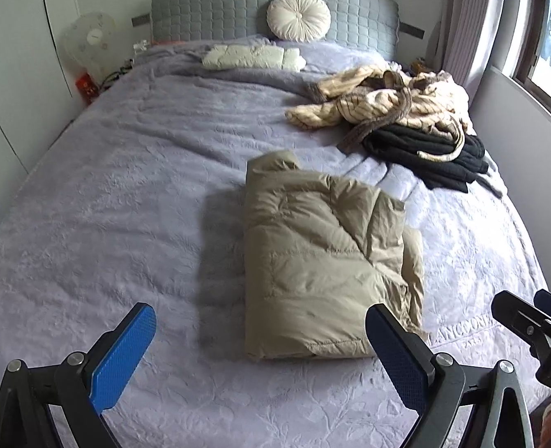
**quick check: the tan puffer jacket at <323, 256> or the lavender floral-embossed bedspread at <114, 206> closer to cam?**
the tan puffer jacket

**How far off is point <324, 402> from whoever took this picture?**
about 30.4 centimeters

**How far is the lavender floral-embossed bedspread at <114, 206> away from the tan puffer jacket at <323, 256>?**
about 49.7 centimeters

